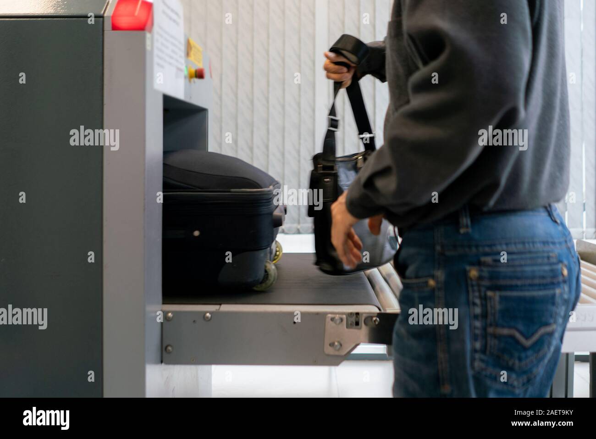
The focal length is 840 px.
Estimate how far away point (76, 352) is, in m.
1.66
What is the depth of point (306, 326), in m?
1.74
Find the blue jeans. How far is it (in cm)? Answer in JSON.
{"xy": [484, 304], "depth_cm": 133.9}
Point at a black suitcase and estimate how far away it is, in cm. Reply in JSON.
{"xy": [218, 222], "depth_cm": 181.8}
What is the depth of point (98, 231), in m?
1.64
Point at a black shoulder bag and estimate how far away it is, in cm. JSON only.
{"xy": [344, 176], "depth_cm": 189.3}
